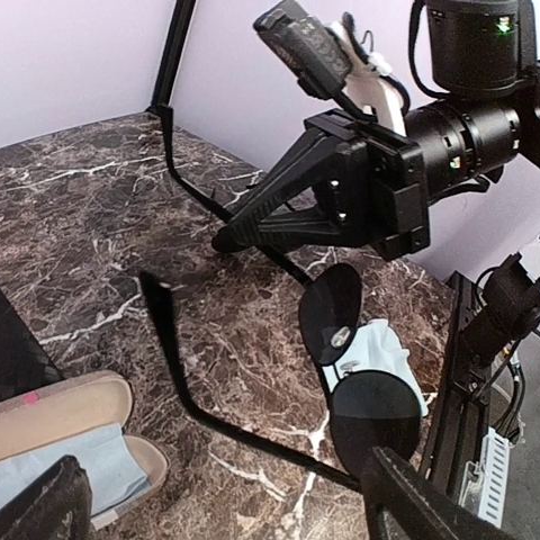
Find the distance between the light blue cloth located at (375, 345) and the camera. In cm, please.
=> 40.3 centimeters.
